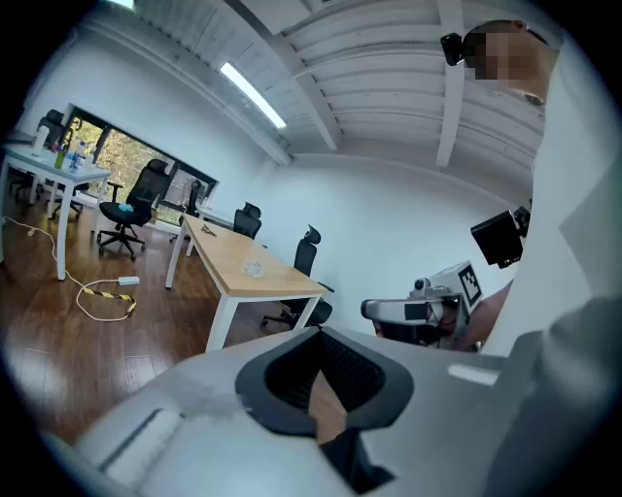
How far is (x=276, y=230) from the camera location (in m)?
2.53

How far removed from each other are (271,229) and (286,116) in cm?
216.8

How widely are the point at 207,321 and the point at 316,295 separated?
998mm

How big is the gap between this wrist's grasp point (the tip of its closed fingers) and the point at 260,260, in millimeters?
935

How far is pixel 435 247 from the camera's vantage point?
143.7cm

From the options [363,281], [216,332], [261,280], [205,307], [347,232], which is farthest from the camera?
[347,232]

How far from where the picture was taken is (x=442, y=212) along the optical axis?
1.45 metres

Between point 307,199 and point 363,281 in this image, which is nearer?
point 363,281

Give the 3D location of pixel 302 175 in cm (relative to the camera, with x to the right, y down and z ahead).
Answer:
(-21.7, -145.8, 256.2)

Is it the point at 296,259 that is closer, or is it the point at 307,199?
the point at 296,259

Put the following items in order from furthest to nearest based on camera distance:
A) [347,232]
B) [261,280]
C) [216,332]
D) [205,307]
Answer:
[347,232], [205,307], [261,280], [216,332]

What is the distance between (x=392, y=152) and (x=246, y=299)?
250.2cm

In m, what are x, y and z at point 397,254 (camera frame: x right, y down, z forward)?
(0.989, 0.026, 1.625)

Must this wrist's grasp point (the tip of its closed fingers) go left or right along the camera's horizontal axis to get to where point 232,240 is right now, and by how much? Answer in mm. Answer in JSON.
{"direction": "left", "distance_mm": 663}

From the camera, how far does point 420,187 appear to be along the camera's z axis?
1.63m

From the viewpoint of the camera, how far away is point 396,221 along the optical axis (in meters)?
1.70

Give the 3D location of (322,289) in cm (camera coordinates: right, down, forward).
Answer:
(5.7, 27.0, 104.3)

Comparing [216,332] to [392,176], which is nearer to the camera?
[216,332]

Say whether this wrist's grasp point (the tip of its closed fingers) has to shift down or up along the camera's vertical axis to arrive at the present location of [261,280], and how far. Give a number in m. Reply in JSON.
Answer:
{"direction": "down", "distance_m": 0.075}

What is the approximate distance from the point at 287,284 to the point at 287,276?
0.532 feet

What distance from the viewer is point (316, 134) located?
7.710 feet

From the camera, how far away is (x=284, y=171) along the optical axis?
9.265ft

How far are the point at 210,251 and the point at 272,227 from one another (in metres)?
2.03

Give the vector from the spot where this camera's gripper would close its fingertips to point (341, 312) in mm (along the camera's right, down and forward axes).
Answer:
(337, 701, 1659)

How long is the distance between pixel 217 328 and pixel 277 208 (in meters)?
2.47

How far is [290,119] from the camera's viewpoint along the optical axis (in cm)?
217.5

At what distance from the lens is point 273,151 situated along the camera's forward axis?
99.32 inches
